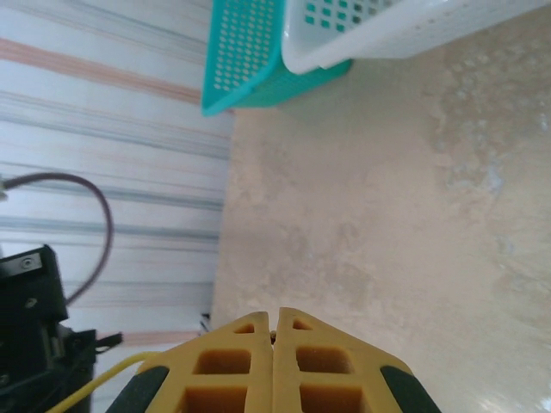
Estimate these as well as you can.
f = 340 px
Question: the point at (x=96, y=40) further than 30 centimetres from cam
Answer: Yes

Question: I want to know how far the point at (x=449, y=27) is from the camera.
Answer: 22.0 centimetres

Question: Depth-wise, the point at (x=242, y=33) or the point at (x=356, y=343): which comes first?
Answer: The point at (x=356, y=343)

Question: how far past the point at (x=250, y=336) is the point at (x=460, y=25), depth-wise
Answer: 14.3 centimetres

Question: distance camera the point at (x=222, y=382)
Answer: 6.0 centimetres

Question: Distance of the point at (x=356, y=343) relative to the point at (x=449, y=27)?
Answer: 22.9 centimetres

